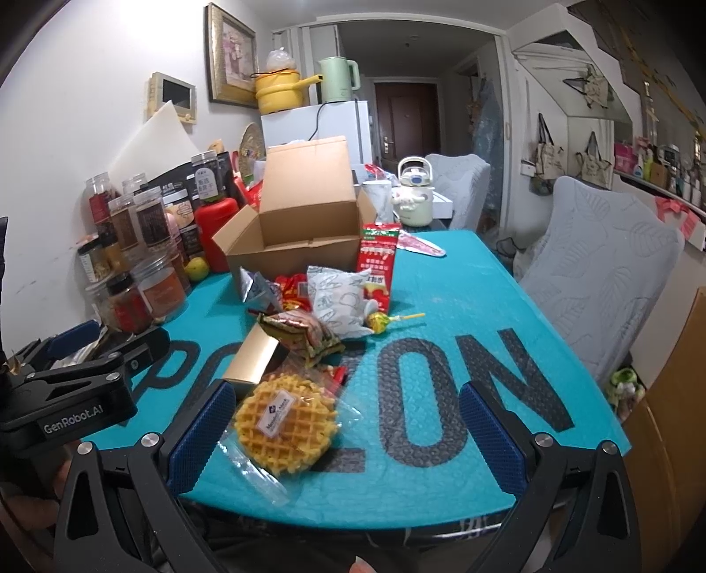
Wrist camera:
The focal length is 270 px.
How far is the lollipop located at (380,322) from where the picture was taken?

approximately 33.2 centimetres

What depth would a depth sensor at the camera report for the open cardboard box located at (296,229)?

approximately 62.0 centimetres

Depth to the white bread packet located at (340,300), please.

approximately 32.3 centimetres

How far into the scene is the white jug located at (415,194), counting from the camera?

approximately 65.0 centimetres

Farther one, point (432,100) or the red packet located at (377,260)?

point (432,100)

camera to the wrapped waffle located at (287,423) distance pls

approximately 20.3 centimetres

